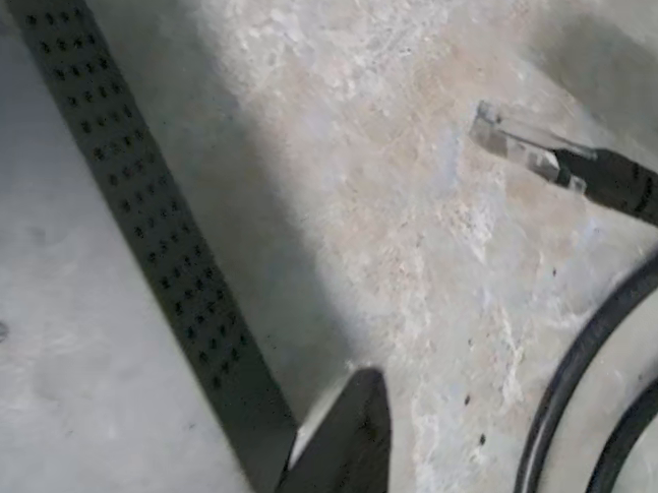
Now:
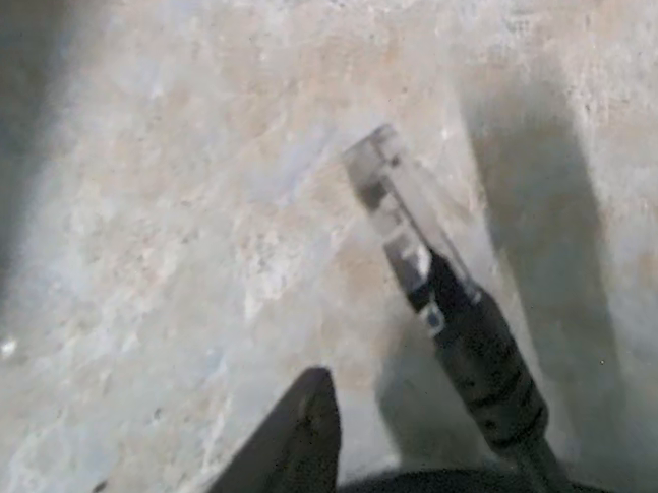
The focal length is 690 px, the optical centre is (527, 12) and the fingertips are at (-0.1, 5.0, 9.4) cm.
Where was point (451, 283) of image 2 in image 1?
[574, 158]
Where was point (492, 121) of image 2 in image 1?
[543, 47]
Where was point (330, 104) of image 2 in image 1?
[443, 111]
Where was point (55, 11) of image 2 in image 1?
[258, 176]
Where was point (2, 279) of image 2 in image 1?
[338, 334]
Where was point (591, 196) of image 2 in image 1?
[634, 45]
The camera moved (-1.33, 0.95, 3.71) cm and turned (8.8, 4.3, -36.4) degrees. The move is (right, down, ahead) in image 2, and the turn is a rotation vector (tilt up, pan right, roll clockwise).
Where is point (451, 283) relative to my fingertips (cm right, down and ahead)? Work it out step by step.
In image 1: (574, 158)
Lens distortion: small, but non-square pixels can throw off triangulation
Depth by eye ≈ 9.0 cm
Right of the camera ≈ -1.0 cm
Down from the camera ≈ 3.3 cm
From the fingertips = (right, down, depth) − fingertips = (-1.0, 3.3, 9.0) − (-0.1, 5.0, 9.4) = (-0.9, -1.7, -0.4) cm
Between the fingers? maybe
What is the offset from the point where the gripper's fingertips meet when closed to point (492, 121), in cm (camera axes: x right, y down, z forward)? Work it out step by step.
In image 1: (543, 47)
Lens distortion: small
Without the rotation = (543, 47) rotated by (-8.8, -4.3, 36.4) degrees = (437, 135)
Parallax in x = 437 − 492 = -55 px
Pixels from centre = 437 − 527 = -90 px
Depth = (focal length × move right − pixels from centre × move ahead) / parallax = (690 × (-1.33) − (-90) × 3.71) / (-55) = (-917.7 − (-333.9)) / (-55) = -583.8 / (-55) = 10.6 cm
Right of the camera = (x − centre x) × depth / focal length = (492 − 527) × 10.6 / 690 = -0.5 cm
Down from the camera = (y − centre y) × depth / focal length = (121 − 12) × 10.6 / 690 = 1.7 cm
From the fingertips = (right, down, depth) − fingertips = (-0.5, 1.7, 10.6) − (-0.1, 5.0, 9.4) = (-0.4, -3.3, 1.2) cm
Between the fingers? no
